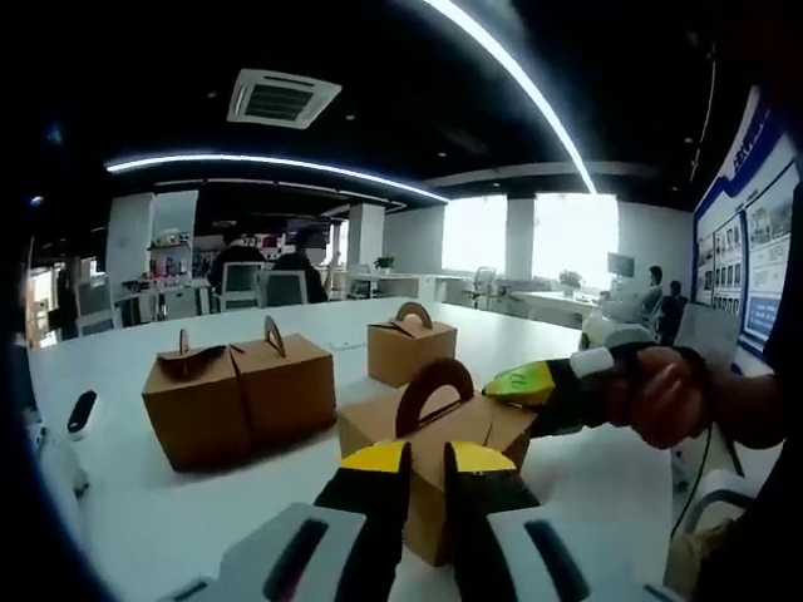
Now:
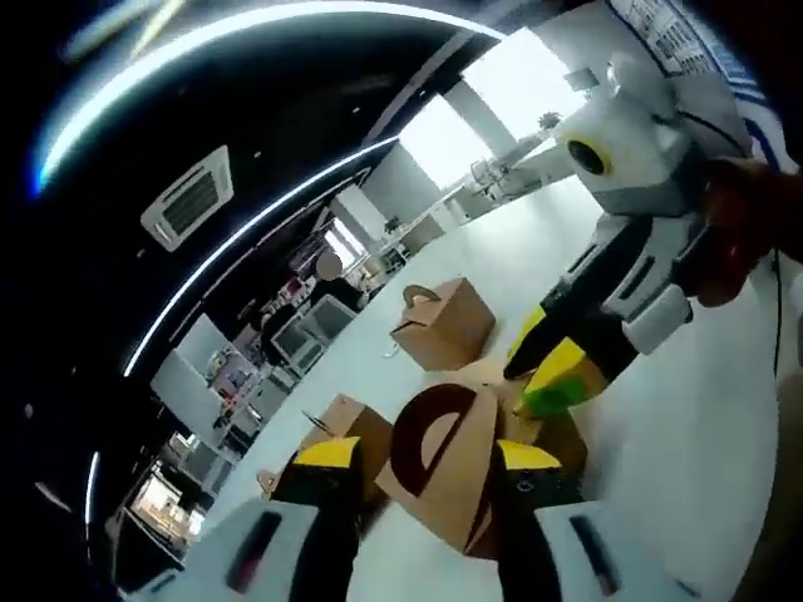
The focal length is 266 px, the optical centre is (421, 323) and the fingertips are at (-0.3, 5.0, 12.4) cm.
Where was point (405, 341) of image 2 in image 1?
[376, 341]
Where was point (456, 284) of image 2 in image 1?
[447, 327]
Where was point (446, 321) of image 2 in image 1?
[422, 348]
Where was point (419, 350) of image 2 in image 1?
[381, 356]
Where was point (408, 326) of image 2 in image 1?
[391, 330]
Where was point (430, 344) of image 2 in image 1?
[396, 357]
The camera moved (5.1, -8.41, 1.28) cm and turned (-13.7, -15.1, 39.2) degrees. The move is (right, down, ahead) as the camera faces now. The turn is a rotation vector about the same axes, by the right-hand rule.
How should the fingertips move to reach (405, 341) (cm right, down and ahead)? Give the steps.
Match in image 1: (376, 341)
Lens distortion: small
Corrected for the turn = (376, 341) rotated by (13.7, 15.1, -39.2) degrees = (442, 283)
Disparity in y = 283 - 341 = -58 px
Pixels from centre = 283 - 323 = -40 px
Depth = (focal length * move down - pixels from centre * move ahead) / disparity = (266 * (-8.41) - (-40) * 1.28) / (-58) = (-2237.06 - (-51.2)) / (-58) = -2185.86 / (-58) = 37.7 cm
Right of the camera = (x - centre x) * depth / focal length = (405 - 421) * 37.7 / 266 = -2.3 cm
Down from the camera = (y - centre y) * depth / focal length = (341 - 323) * 37.7 / 266 = 2.6 cm
From the fingertips = (right, down, depth) - fingertips = (-2.3, 2.6, 37.7) - (-0.3, 5.0, 12.4) = (-2.0, -2.4, 25.3) cm
Would the fingertips close on that exact spot? no
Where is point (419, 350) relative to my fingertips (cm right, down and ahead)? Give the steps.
Match in image 1: (381, 356)
Lens distortion: small
Corrected for the turn = (381, 356) rotated by (13.7, 15.1, -39.2) degrees = (455, 291)
Disparity in y = 291 - 350 = -59 px
Pixels from centre = 291 - 323 = -32 px
Depth = (focal length * move down - pixels from centre * move ahead) / disparity = (266 * (-8.41) - (-32) * 1.28) / (-59) = (-2237.06 - (-40.96)) / (-59) = -2196.1 / (-59) = 37.2 cm
Right of the camera = (x - centre x) * depth / focal length = (419 - 421) * 37.2 / 266 = -0.3 cm
Down from the camera = (y - centre y) * depth / focal length = (350 - 323) * 37.2 / 266 = 3.8 cm
From the fingertips = (right, down, depth) - fingertips = (-0.3, 3.8, 37.2) - (-0.3, 5.0, 12.4) = (0.0, -1.2, 24.8) cm
Would the fingertips close on that exact spot? no
